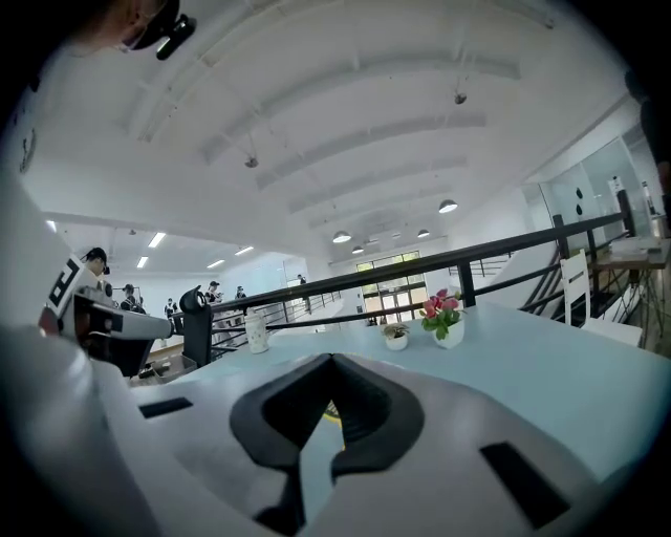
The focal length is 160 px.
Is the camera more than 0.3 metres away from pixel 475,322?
yes
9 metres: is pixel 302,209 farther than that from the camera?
no
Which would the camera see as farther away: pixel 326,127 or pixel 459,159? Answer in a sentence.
Of pixel 326,127 and pixel 459,159, the camera is farther from pixel 459,159.
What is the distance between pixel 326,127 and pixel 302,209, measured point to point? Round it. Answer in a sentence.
Pixel 326,127 and pixel 302,209 are 2.5 metres apart.
